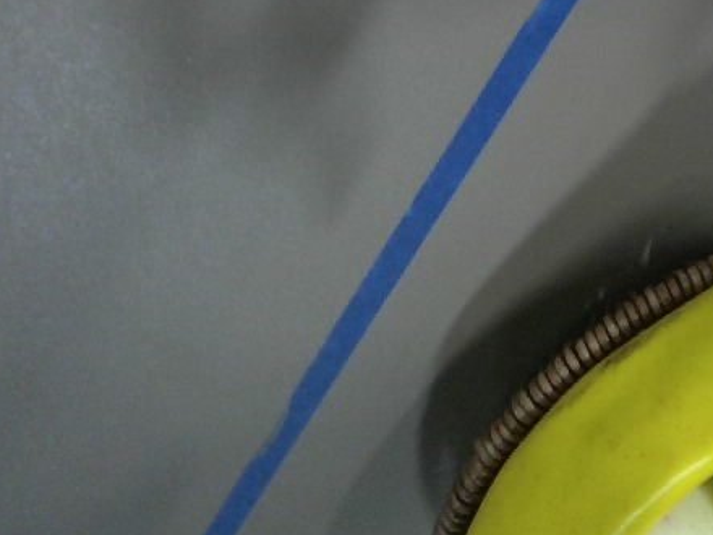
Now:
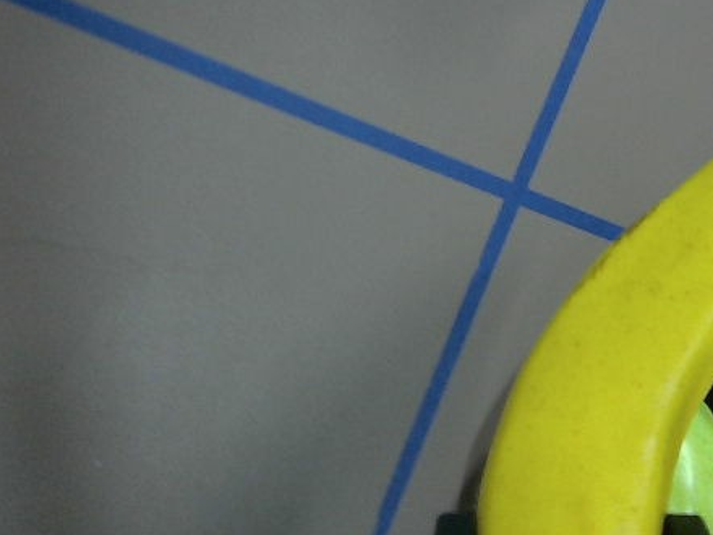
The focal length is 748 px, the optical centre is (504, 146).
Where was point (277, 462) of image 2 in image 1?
[105, 327]
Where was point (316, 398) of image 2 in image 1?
[186, 220]
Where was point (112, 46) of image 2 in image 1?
out of view
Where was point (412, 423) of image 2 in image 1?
[374, 278]
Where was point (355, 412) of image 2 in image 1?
[266, 252]
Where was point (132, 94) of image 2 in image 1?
out of view
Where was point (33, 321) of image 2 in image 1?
out of view
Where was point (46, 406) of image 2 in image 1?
out of view
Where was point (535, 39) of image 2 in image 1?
out of view
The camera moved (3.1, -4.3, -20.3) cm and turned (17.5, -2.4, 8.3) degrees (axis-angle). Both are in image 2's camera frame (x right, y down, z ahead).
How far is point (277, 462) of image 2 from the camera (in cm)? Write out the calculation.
Same point in image 1: (105, 327)
Lens distortion: small
Without the rotation = (105, 327) rotated by (-17.5, 2.4, -8.3) degrees = (141, 654)
Shift in y = 654 - 462 = 192 px
Pixels from centre = 654 - 146 = 508 px
Depth = (focal length * move down - pixels from centre * move ahead) / shift = (748 * (-4.3) - 508 * (-20.3)) / 192 = (-3216.4 - (-10312.4)) / 192 = 7096 / 192 = 37.0 cm
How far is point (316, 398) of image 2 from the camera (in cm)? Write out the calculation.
Same point in image 1: (186, 220)
Lens distortion: small
Without the rotation = (186, 220) rotated by (-17.5, 2.4, -8.3) degrees = (228, 510)
Shift in y = 510 - 398 = 112 px
Pixels from centre = 510 - 146 = 364 px
Depth = (focal length * move down - pixels from centre * move ahead) / shift = (748 * (-4.3) - 364 * (-20.3)) / 112 = (-3216.4 - (-7389.2)) / 112 = 4172.8 / 112 = 37.3 cm
